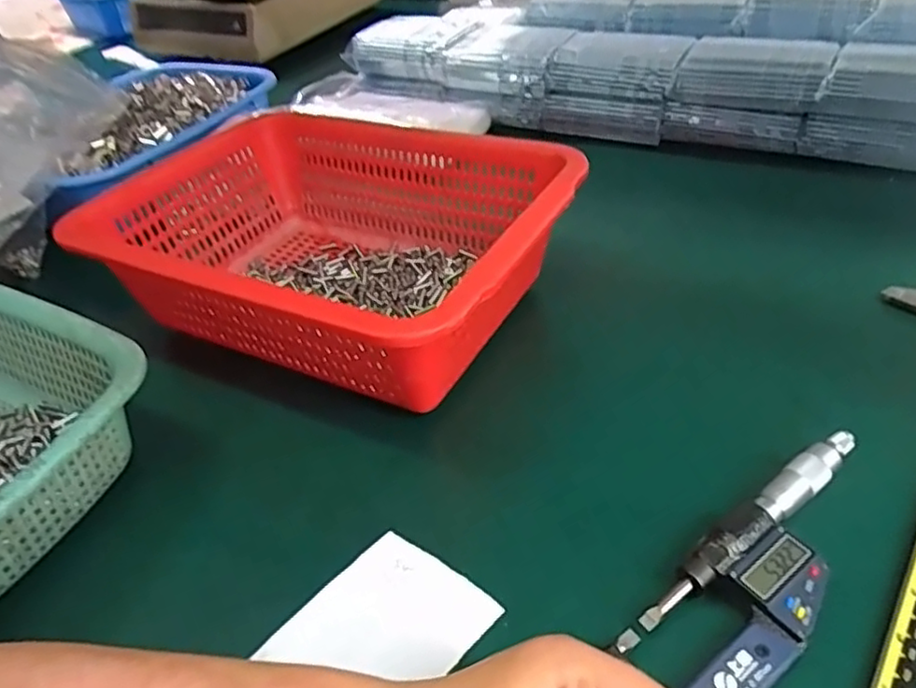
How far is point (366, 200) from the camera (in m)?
0.420
